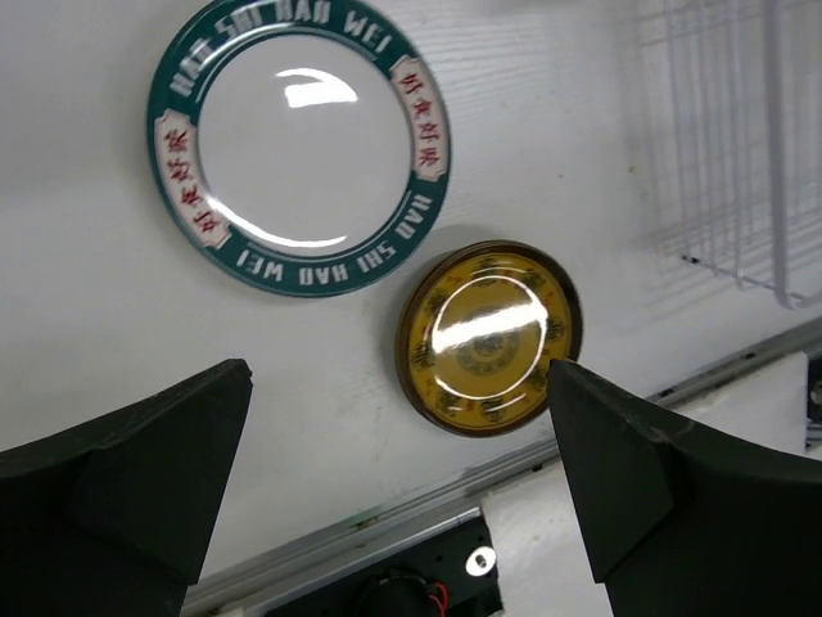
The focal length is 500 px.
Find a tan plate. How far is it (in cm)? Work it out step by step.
Position in the image: (495, 314)
Edges: (435, 423), (540, 252)
Size in the image = sqrt((540 - 435)^2 + (423 - 252)^2) = 201 px
Actual size: about 14.8 cm
Distance = focal length * actual size / size in the image = 500 * 14.8 / 201 = 36.8 cm
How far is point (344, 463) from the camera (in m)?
0.381
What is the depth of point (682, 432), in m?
0.089
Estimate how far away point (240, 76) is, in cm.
28.8
